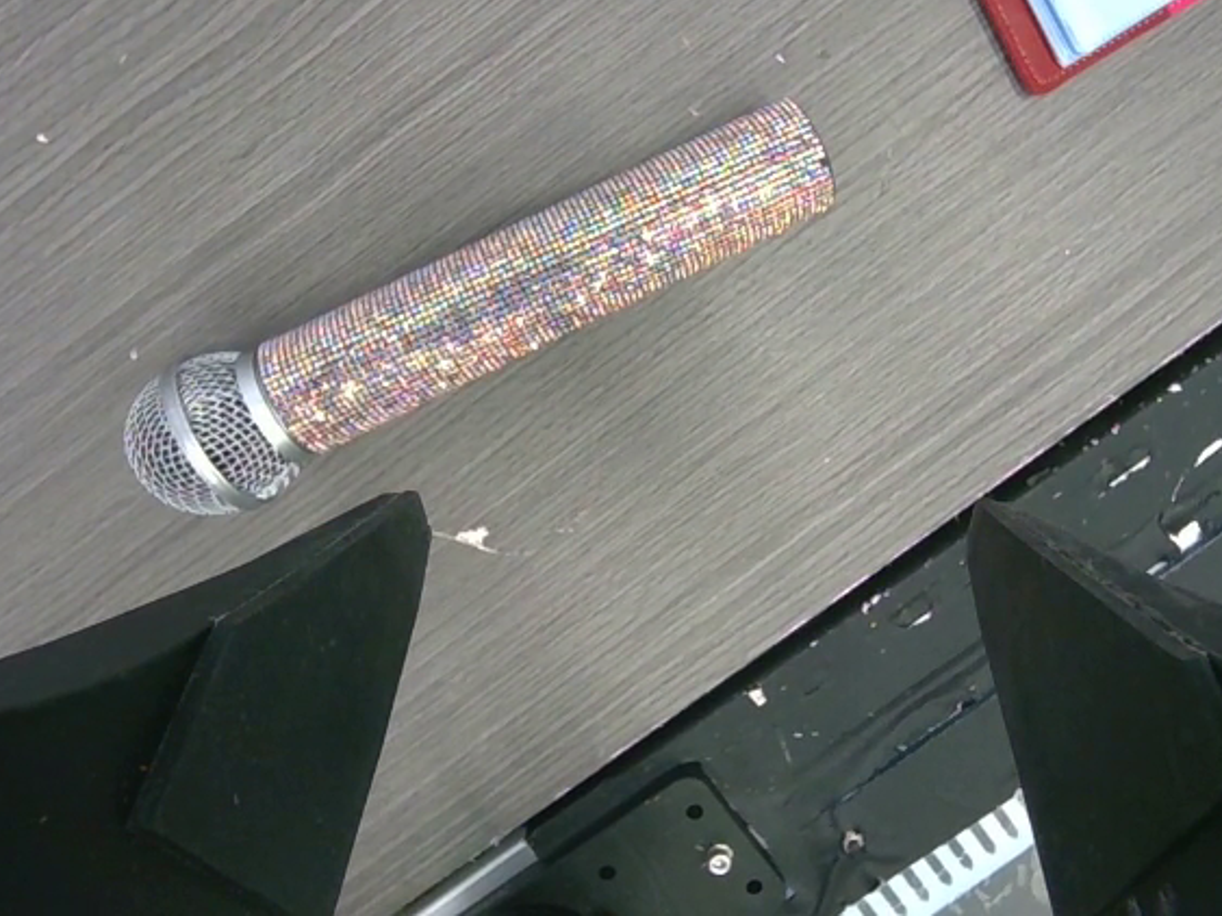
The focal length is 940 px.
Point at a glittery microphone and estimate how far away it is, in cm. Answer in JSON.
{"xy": [539, 274], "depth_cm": 28.2}
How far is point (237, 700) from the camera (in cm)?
9.0
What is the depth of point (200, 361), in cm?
28.2
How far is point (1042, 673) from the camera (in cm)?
11.6
